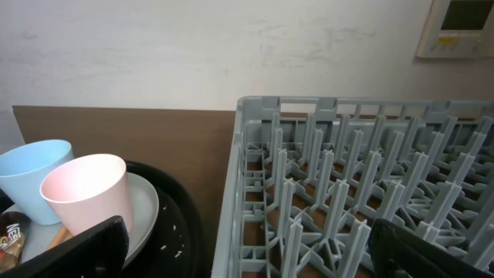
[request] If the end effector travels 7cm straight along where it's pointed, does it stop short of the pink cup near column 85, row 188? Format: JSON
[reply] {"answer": true}
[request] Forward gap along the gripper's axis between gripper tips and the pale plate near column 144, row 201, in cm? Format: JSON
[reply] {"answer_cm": 19.4}
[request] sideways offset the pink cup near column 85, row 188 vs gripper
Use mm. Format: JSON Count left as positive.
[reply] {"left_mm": 182}
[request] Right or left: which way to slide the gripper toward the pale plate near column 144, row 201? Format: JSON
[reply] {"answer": "left"}
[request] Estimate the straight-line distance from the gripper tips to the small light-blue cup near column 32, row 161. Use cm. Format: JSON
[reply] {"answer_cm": 33.6}
